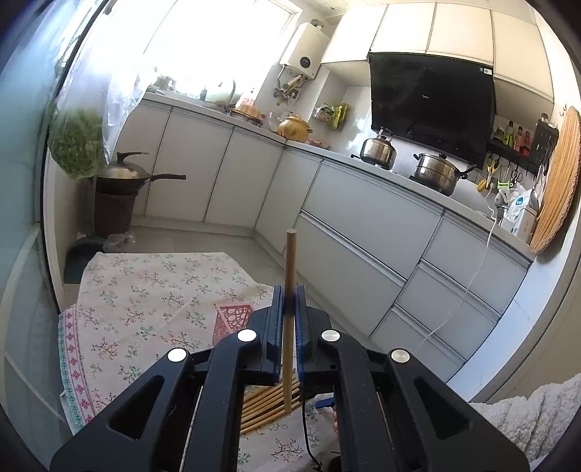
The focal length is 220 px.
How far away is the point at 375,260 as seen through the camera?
941 millimetres

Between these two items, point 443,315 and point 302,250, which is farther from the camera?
point 302,250

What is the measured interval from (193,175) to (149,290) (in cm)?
93.8

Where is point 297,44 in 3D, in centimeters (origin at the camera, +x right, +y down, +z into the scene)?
(6.2, -168.4, 141.4)

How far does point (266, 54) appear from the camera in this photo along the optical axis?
1.556m

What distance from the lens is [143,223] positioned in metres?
1.159

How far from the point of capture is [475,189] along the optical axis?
99.5cm

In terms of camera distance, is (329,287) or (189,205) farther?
(189,205)

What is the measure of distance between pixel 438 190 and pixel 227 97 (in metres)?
1.545

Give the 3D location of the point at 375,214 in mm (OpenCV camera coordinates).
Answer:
(381, -104, 956)

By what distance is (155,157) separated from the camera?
102.0 cm

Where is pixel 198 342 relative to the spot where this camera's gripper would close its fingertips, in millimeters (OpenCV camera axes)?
(-190, 183, 269)

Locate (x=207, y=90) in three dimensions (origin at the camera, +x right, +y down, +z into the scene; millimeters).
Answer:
(-617, -1092, 1317)

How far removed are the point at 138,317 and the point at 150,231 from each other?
0.973 metres

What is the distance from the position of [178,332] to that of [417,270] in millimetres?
842

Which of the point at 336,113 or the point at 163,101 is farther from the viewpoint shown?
the point at 336,113

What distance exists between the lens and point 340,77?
1.626 m

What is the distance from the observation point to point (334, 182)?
1.144m

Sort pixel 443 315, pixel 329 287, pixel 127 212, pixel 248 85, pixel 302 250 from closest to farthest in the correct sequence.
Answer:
pixel 443 315 < pixel 127 212 < pixel 329 287 < pixel 302 250 < pixel 248 85

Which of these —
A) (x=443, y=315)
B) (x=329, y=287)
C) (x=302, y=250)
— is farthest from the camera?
(x=302, y=250)

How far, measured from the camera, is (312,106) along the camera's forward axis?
170.8 cm

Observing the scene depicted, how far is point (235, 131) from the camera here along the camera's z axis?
1228 millimetres

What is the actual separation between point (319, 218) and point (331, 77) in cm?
140.2

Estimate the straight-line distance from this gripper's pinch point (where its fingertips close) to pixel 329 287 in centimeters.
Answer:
104.0

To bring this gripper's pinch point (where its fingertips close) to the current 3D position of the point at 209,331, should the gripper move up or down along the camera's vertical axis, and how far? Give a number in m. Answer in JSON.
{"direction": "down", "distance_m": 0.173}

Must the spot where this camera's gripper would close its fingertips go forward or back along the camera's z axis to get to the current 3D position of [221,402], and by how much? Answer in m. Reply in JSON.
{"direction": "back", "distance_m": 0.088}

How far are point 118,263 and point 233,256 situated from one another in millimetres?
886
